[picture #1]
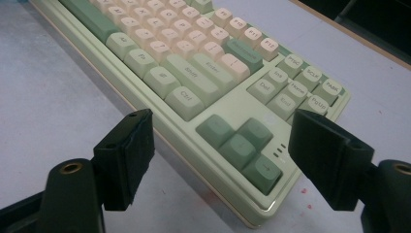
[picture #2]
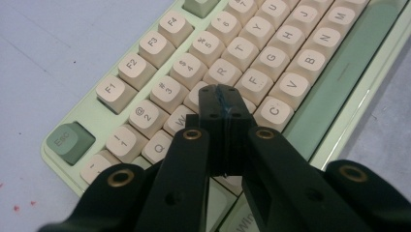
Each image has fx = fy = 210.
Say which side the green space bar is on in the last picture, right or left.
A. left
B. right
B. right
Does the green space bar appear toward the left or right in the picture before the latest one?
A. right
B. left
B. left
